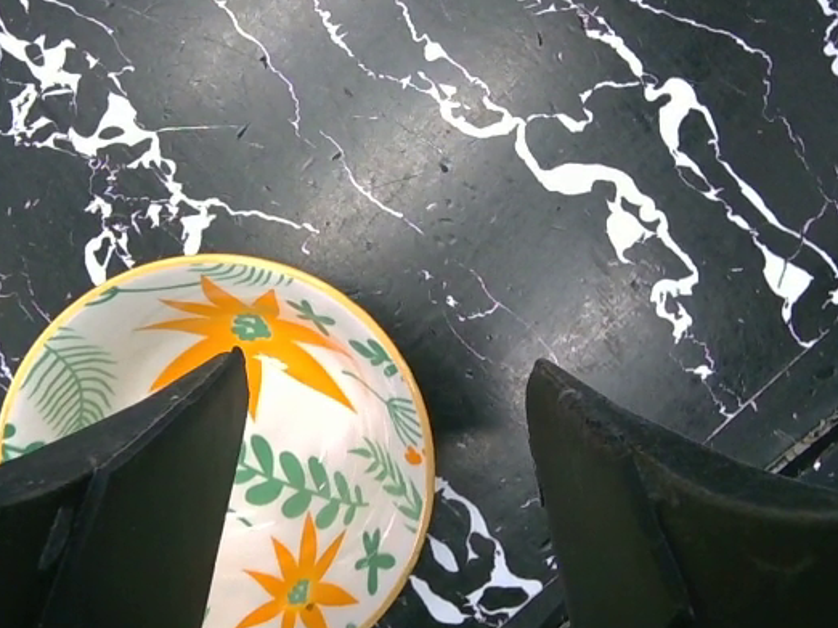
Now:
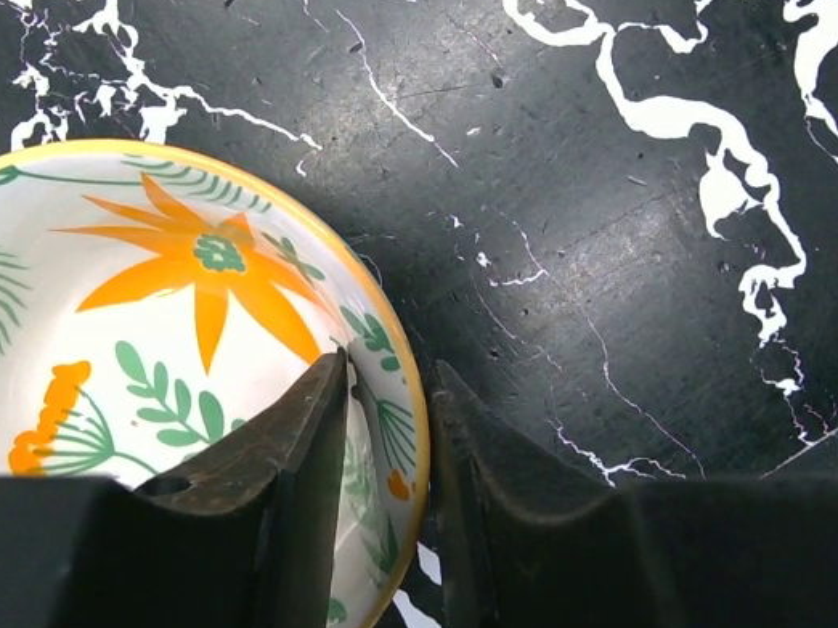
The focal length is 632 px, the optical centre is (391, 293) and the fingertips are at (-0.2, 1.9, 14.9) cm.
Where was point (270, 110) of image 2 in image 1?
[278, 208]
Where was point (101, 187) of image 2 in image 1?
[172, 290]
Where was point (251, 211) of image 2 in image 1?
[279, 286]
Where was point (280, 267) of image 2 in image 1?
[298, 326]
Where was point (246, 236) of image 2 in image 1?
[273, 308]
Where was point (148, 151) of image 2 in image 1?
[206, 259]
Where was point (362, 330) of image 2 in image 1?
[366, 352]
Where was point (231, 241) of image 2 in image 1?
[260, 315]
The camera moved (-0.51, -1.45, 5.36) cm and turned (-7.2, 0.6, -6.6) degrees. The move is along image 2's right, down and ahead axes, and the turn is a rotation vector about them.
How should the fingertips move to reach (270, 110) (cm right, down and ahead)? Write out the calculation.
Same point in image 1: (278, 208)
Lens distortion: small
With the camera's turn undone = (278, 208) rotated by (7.2, -0.6, 6.6) degrees = (284, 112)
Disparity in x = 284 - 270 = 14 px
Pixels from centre = 284 - 391 = -107 px
Depth = (focal length × move right - pixels from centre × move ahead) / disparity = (632 × (-0.51) - (-107) × 5.36) / 14 = (-322.32 - (-573.52)) / 14 = 251.2 / 14 = 17.9 cm
Right of the camera = (x - centre x) × depth / focal length = (270 - 391) × 17.9 / 632 = -3.4 cm
Down from the camera = (y - centre y) × depth / focal length = (110 - 293) × 17.9 / 632 = -5.2 cm
From the fingertips = (right, down, depth) - fingertips = (-3.4, -5.2, 17.9) - (-0.2, 1.9, 14.9) = (-3.2, -7.1, 3.0) cm
Would the fingertips close on that exact spot? no
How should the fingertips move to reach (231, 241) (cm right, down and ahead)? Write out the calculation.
Same point in image 1: (260, 315)
Lens distortion: small
With the camera's turn undone = (260, 315) rotated by (7.2, -0.6, 6.6) degrees = (255, 220)
Disparity in x = 255 - 231 = 24 px
Pixels from centre = 255 - 391 = -136 px
Depth = (focal length × move right - pixels from centre × move ahead) / disparity = (632 × (-0.51) - (-136) × 5.36) / 24 = (-322.32 - (-728.96)) / 24 = 406.64 / 24 = 16.9 cm
Right of the camera = (x - centre x) × depth / focal length = (231 - 391) × 16.9 / 632 = -4.3 cm
Down from the camera = (y - centre y) × depth / focal length = (241 - 293) × 16.9 / 632 = -1.4 cm
From the fingertips = (right, down, depth) - fingertips = (-4.3, -1.4, 16.9) - (-0.2, 1.9, 14.9) = (-4.1, -3.3, 2.0) cm
Would the fingertips close on that exact spot? no
